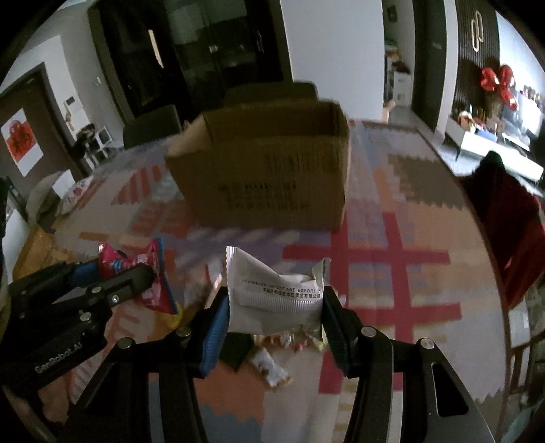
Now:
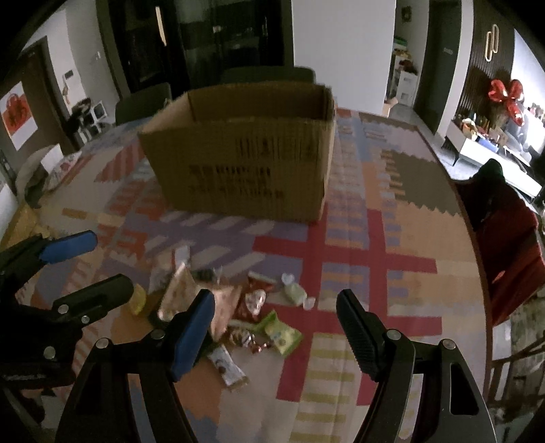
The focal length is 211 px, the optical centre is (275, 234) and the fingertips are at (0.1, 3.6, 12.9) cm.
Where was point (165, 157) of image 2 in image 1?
[190, 178]
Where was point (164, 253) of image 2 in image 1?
[196, 268]
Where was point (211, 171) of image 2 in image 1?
[239, 188]
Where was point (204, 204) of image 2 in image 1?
[232, 219]
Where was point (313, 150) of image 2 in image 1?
[334, 164]
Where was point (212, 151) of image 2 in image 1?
[241, 169]
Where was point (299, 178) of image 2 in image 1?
[323, 189]
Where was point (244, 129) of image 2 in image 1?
[270, 148]
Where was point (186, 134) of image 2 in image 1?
[211, 155]
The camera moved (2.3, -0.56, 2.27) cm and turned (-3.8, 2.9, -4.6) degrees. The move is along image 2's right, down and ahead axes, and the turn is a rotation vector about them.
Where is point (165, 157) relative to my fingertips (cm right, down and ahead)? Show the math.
Same point in image 1: (190, 178)
Lens distortion: too large to triangulate
Depth: about 22.2 cm
Right of the camera: about -13.7 cm
Down from the camera: about -9.5 cm
From the fingertips = (right, down, depth) - fingertips = (-13.7, -9.5, 22.2) - (0.1, 3.6, 12.9) = (-13.8, -13.1, 9.3) cm
Is that point where the fingertips would close? no
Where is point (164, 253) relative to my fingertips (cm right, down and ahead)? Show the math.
Same point in image 1: (196, 268)
Lens distortion: too large to triangulate
Depth: about 27.8 cm
Right of the camera: about -16.4 cm
Down from the camera: about 2.7 cm
From the fingertips = (right, down, depth) - fingertips = (-16.4, 2.7, 27.8) - (0.1, 3.6, 12.9) = (-16.5, -0.9, 14.9) cm
Is that point where the fingertips would close? no
